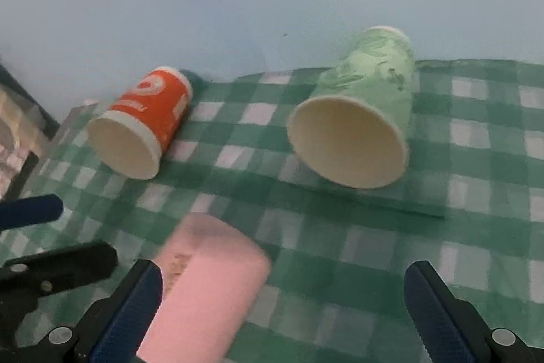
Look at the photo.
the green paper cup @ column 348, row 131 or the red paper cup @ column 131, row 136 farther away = red paper cup
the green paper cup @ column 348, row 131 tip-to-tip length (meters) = 0.11
